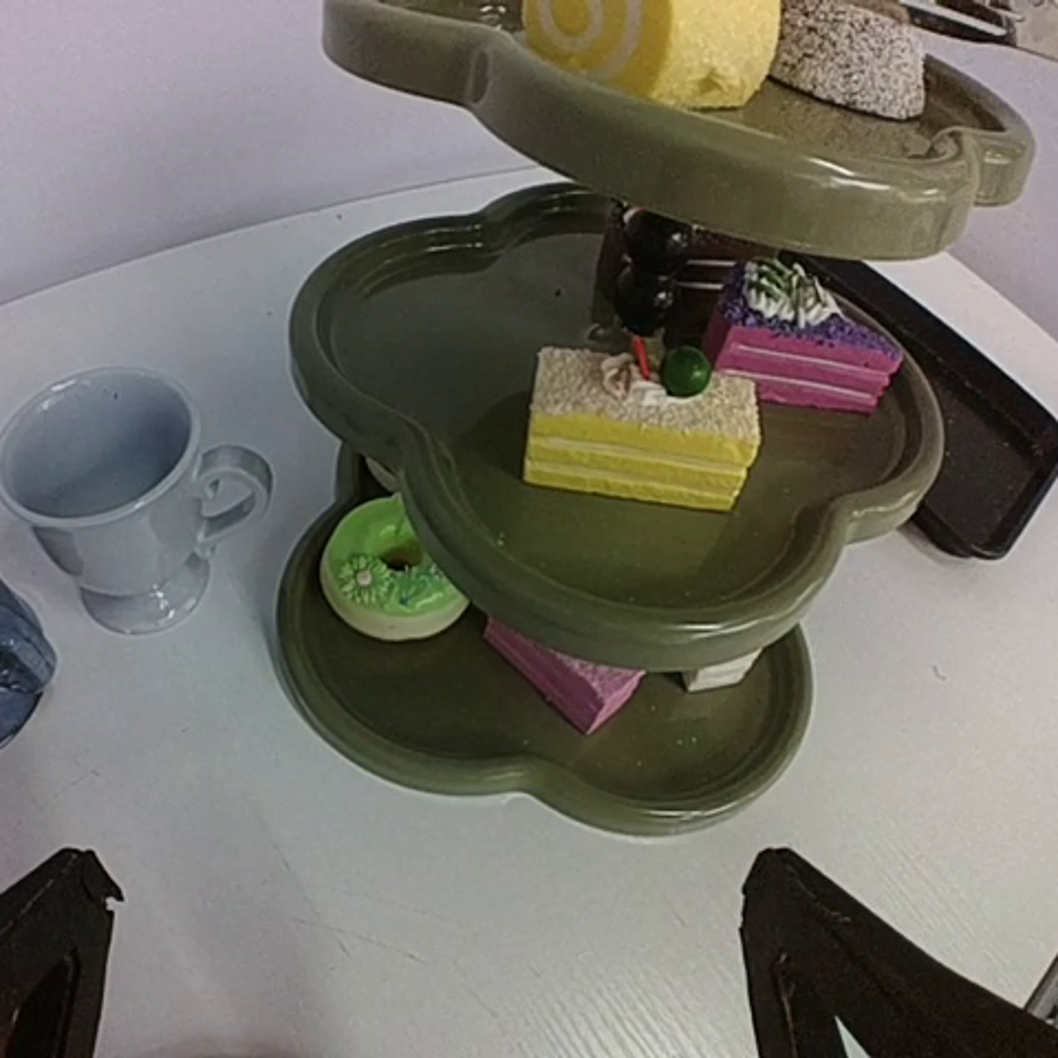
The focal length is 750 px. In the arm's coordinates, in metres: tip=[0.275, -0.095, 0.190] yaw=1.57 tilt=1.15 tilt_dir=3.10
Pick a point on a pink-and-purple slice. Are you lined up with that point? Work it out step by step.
Pink-and-purple slice: at (836, 364)
Spot straight below the gripper: (392, 994)
Offset right in the picture ≈ 0.148 m
Offset up in the picture ≈ 0.175 m
Picture right, in the arm's axes = (cos(yaw), sin(yaw)) = (cos(1.57), sin(1.57)) = (0.001, 1.000)
Picture up, in the arm's axes = (-sin(yaw), cos(yaw)) = (-1.000, 0.001)
Move = offset right * picture right + offset up * picture up = 0.148 * (0.001, 1.000) + 0.175 * (-1.000, 0.001) = (-0.175, 0.148) m
Goal = tip + move = (0.275, -0.095) + (-0.175, 0.148) = (0.100, 0.053) m
Length of the move = sqrt((-0.175)^2 + 0.148^2) = 0.229 m
Lined up (within 0.02 m)? 0.229 >= 0.02, so no
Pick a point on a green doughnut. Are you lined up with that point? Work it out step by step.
Green doughnut: at (386, 589)
Spot straight below the gripper: (392, 994)
Offset right in the picture ≈ -0.007 m
Offset up in the picture ≈ 0.157 m
Picture right, in the arm's axes = (cos(yaw), sin(yaw)) = (cos(1.57), sin(1.57)) = (0.001, 1.000)
Picture up, in the arm's axes = (-sin(yaw), cos(yaw)) = (-1.000, 0.001)
Move = offset right * picture right + offset up * picture up = -0.007 * (0.001, 1.000) + 0.157 * (-1.000, 0.001) = (-0.157, -0.007) m
Goal = tip + move = (0.275, -0.095) + (-0.157, -0.007) = (0.118, -0.102) m
Length of the move = sqrt((-0.157)^2 + (-0.007)^2) = 0.157 m
Lined up (within 0.02 m)? 0.157 >= 0.02, so no
